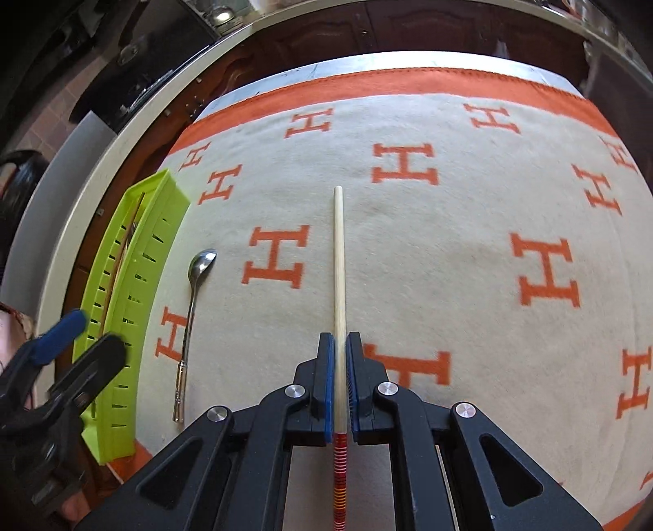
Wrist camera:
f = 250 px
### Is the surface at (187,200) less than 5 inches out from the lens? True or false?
false

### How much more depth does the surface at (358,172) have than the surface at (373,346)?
Around 1.7 inches deeper.

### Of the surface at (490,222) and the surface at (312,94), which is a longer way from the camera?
The surface at (312,94) is farther.

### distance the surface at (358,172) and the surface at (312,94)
Looks like 6.6 inches.

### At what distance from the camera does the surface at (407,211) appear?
Maybe 5.8 inches.

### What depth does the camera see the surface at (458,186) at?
About 5.7 inches from the camera.

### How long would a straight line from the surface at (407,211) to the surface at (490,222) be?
I get 2.1 inches.

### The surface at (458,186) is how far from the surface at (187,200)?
That's roughly 10.0 inches.

